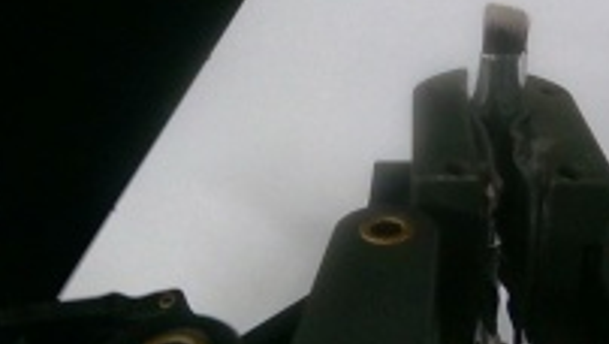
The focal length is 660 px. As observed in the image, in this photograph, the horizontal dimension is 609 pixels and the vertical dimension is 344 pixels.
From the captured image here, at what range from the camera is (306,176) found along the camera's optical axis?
36.6 centimetres

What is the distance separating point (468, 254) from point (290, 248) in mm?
272

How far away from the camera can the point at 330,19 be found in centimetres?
41.2

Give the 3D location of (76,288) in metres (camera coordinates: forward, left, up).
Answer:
(0.483, 0.149, -0.076)

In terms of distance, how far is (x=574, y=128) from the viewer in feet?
0.280

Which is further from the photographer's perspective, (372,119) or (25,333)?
(372,119)

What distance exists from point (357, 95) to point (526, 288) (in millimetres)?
288

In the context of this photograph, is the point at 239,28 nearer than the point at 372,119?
No

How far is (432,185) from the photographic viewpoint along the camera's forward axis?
0.262 ft

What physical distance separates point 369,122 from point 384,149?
2.2 cm

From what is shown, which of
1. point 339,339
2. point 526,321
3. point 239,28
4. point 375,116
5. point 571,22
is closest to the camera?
point 339,339

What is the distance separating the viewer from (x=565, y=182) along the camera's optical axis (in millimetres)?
74

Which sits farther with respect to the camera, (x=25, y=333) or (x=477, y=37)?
(x=477, y=37)

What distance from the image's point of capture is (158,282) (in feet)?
1.376

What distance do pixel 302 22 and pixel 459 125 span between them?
0.355 meters

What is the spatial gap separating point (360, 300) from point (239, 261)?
31.5cm

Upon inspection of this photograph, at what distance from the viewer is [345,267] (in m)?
0.070

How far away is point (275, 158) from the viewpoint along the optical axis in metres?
0.391

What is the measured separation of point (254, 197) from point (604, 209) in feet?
1.056

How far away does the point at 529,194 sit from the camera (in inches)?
3.16

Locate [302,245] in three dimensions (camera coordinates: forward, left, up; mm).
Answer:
(345, -1, -37)

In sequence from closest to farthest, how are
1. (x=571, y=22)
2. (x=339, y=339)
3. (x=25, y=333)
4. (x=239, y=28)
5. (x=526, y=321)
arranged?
(x=339, y=339)
(x=526, y=321)
(x=25, y=333)
(x=571, y=22)
(x=239, y=28)

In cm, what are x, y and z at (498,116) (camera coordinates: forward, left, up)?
(9.5, -2.9, 0.8)
